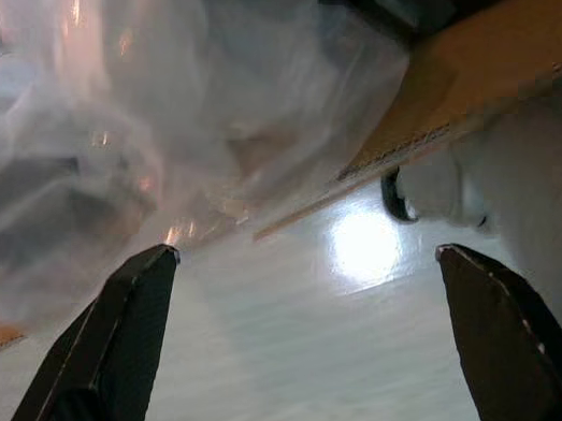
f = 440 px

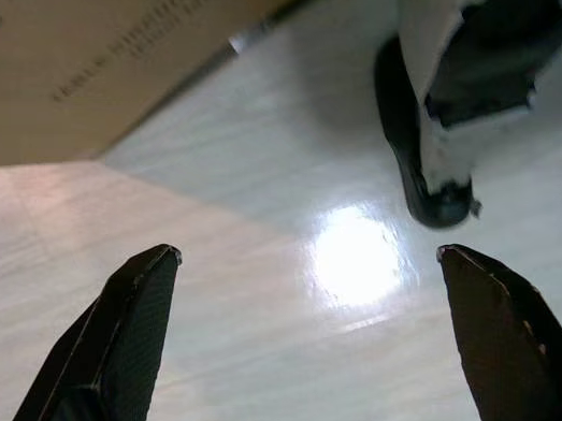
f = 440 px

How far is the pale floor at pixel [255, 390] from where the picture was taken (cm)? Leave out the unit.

55.0

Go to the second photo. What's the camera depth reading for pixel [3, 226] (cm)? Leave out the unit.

52.1

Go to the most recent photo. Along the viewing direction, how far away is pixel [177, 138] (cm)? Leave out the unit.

48.6

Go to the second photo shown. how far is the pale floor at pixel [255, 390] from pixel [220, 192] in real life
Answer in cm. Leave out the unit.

25.7

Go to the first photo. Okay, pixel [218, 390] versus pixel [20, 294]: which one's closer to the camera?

pixel [20, 294]

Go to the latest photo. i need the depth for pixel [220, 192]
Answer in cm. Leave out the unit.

50.0

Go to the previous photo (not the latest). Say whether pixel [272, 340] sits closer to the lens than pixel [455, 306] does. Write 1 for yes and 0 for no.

0

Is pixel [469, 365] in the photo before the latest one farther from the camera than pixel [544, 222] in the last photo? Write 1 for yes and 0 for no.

0

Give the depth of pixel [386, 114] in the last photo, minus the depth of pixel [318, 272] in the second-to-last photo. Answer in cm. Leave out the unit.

-15.2

